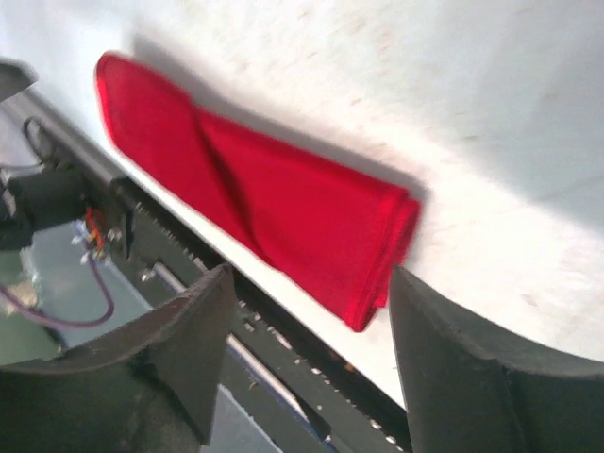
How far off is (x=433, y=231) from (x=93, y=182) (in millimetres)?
375

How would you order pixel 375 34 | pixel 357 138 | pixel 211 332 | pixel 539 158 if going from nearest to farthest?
pixel 211 332, pixel 539 158, pixel 375 34, pixel 357 138

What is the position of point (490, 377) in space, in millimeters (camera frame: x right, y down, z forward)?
(29, 24, 62)

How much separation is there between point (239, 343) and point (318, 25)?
0.870 feet

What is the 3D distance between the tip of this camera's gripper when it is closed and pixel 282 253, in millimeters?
105

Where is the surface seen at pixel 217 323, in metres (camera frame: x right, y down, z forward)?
(-0.024, 0.028, 0.118)

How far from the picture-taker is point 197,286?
0.383 feet

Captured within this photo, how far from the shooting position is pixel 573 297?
0.535 feet

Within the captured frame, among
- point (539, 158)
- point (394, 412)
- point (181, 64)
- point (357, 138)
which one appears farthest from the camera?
point (181, 64)

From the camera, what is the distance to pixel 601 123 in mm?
139

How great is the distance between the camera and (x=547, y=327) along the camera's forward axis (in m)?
0.174

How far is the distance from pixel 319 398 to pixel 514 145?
22.7 centimetres

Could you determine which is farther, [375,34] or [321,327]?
[321,327]

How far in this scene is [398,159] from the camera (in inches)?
7.77

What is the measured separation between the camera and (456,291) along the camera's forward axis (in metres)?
0.199

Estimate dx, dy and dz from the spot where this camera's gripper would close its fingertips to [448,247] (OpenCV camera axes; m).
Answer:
(0.068, -0.007, 0.045)

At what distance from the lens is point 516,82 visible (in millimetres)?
153

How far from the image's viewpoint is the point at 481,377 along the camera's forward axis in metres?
0.065

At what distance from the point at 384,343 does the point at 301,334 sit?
7.9cm

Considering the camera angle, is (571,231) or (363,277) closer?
(571,231)

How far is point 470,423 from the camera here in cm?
7.0

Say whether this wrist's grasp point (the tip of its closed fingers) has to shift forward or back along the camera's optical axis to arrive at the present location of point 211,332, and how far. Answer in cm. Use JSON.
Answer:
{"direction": "back", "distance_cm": 3.7}

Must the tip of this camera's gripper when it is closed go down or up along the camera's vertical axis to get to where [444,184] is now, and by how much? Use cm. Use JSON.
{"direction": "up", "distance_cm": 3.6}

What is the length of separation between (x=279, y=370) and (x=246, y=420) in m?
0.103

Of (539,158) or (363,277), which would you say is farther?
(363,277)

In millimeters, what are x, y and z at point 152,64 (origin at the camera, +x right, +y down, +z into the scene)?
(-113, -123, 311)

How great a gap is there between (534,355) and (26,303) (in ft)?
3.032
